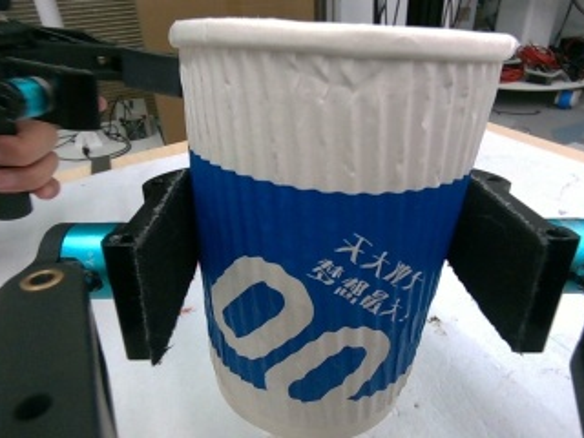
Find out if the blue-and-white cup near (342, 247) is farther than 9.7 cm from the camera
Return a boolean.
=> False
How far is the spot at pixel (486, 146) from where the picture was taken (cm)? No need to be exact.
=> 39 cm
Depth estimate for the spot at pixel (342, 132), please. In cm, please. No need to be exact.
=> 6 cm
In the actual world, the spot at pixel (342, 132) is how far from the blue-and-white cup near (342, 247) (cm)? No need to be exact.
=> 2 cm
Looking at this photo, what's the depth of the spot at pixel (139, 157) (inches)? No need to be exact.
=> 18 in
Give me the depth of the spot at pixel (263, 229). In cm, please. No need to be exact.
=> 8 cm
